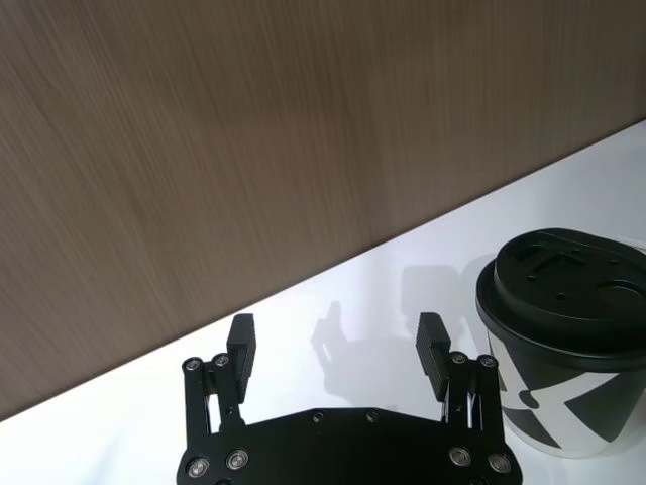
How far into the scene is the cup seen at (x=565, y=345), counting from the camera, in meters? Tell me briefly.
The camera sees the cup seen at (x=565, y=345) at a depth of 0.165 m.
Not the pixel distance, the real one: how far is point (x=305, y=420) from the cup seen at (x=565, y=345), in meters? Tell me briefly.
The straight-line distance between point (x=305, y=420) and the cup seen at (x=565, y=345) is 0.117 m.
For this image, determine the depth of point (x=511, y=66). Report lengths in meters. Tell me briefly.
Point (x=511, y=66) appears at a camera distance of 0.440 m.
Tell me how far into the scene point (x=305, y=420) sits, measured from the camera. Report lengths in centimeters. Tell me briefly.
Point (x=305, y=420) lies at roughly 12.0 cm from the camera.
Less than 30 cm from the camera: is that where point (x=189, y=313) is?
No.
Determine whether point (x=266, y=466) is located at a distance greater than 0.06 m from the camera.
Yes.
